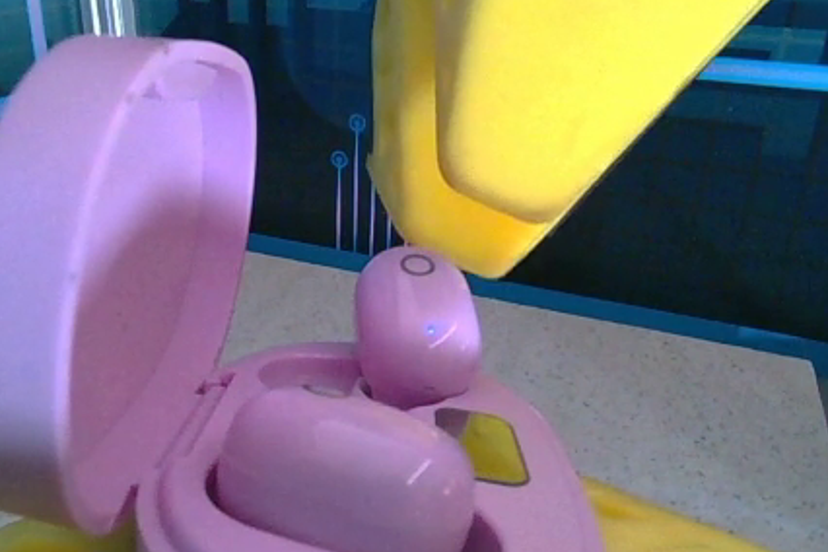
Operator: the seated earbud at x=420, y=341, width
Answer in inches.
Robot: Close to 0.6 in.
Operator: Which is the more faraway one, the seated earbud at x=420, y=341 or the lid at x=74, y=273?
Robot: That's the seated earbud.
